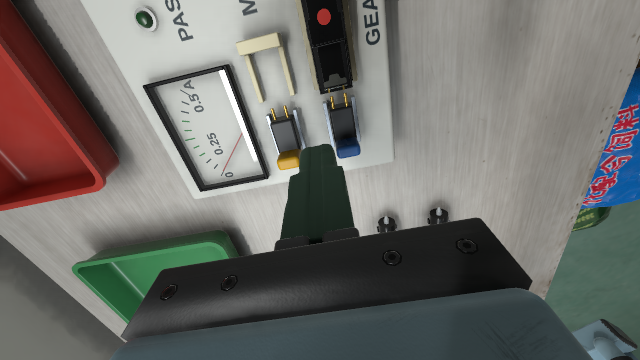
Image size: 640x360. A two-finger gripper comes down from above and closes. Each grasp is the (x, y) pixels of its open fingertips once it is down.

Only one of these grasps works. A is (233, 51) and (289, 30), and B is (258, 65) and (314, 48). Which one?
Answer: A

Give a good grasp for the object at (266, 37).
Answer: [[254, 17], [268, 67]]

